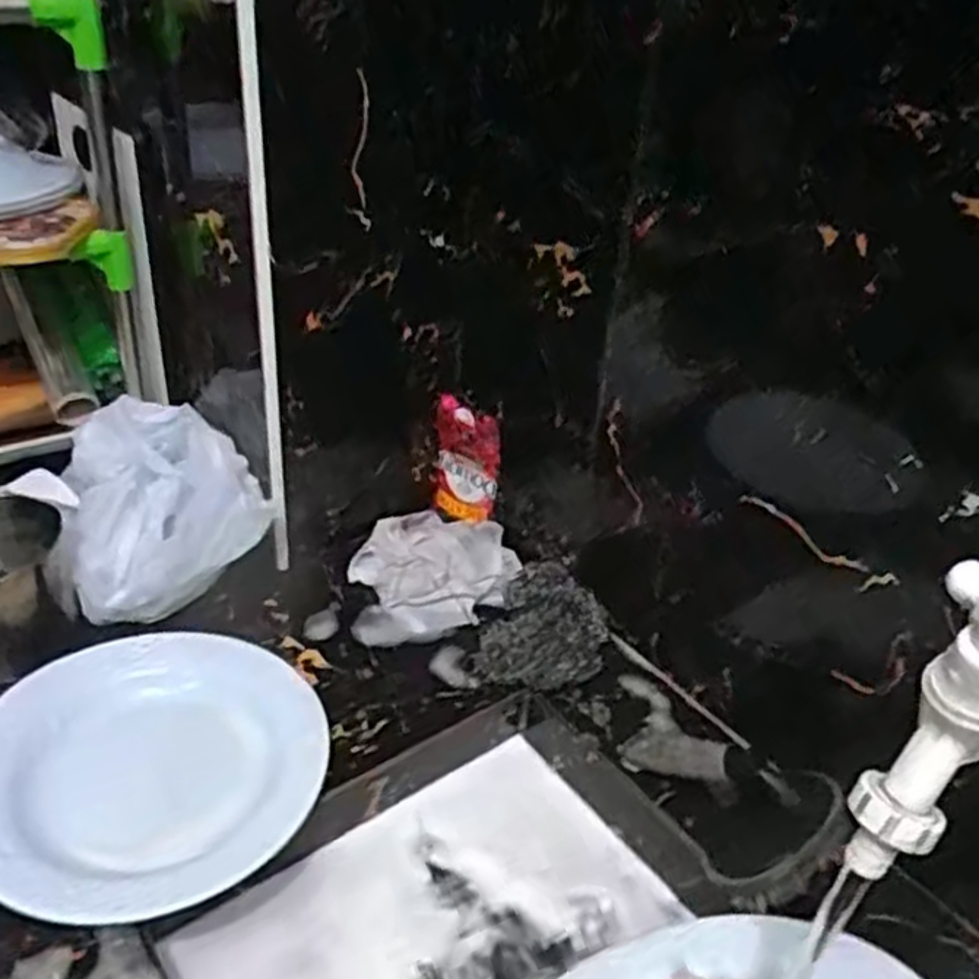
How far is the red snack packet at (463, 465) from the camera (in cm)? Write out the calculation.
Endpoints: (456, 397), (452, 519)
Physical span ~ 12.3 cm
Span in the image = sqrt((456 - 452)**2 + (519 - 397)**2) = 122 px
Focal length ~ 940 px
Distance = focal length * physical span / span in the image = 940 * 12.3 / 122 = 94.8 cm
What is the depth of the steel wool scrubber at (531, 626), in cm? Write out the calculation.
Endpoints: (478, 636), (608, 636)
Physical span ~ 11.3 cm
Span in the image = 608 - 478 = 130 px
Distance = focal length * physical span / span in the image = 940 * 11.3 / 130 = 81.7 cm
